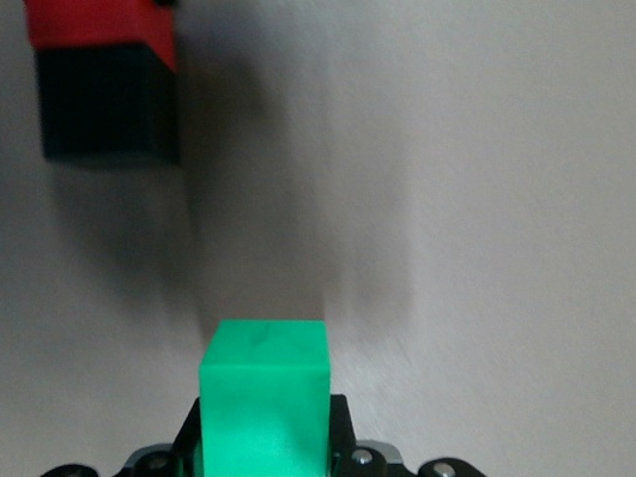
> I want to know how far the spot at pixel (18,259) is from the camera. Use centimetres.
about 18.7 cm
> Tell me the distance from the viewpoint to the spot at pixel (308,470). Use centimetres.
about 12.4 cm
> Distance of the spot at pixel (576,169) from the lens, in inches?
about 7.6 in
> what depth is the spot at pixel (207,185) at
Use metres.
about 0.187 m
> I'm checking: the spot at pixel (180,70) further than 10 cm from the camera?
yes
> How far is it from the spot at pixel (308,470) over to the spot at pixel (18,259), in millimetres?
about 148 mm
